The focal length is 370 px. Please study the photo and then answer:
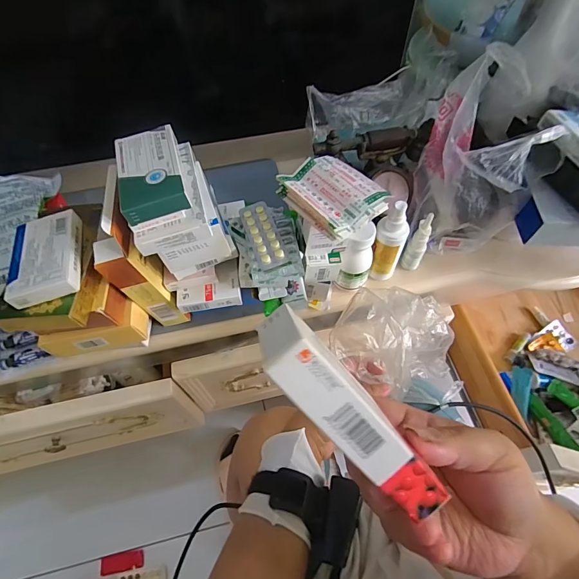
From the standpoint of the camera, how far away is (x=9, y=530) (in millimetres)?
842

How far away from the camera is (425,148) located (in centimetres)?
47.2

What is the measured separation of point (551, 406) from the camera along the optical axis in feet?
2.033

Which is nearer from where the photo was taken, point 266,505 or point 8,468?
point 266,505

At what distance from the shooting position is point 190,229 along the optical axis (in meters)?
0.353

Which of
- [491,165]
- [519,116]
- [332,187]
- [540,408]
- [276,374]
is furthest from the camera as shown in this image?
[540,408]

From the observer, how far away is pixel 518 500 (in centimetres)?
20.5

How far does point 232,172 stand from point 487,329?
567 mm

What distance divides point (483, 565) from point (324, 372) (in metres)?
0.172

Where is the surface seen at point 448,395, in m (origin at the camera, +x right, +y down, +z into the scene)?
(0.183, 0.122, 0.424)

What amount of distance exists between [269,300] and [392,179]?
227mm

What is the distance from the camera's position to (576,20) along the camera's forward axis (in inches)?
16.26

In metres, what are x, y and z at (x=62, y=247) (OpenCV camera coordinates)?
(-0.231, -0.043, 0.375)

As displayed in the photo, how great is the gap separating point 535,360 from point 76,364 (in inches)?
28.08

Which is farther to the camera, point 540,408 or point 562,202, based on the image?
point 540,408

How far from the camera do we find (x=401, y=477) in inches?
6.34

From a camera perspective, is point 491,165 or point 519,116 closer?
point 491,165

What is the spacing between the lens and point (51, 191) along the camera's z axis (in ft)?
1.835

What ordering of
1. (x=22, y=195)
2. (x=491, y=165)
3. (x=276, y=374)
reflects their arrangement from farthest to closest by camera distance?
1. (x=22, y=195)
2. (x=491, y=165)
3. (x=276, y=374)

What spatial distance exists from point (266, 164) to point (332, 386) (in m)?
0.580

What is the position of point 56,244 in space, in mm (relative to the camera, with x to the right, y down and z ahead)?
(-238, -46, 376)

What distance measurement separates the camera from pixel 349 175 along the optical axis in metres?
0.378
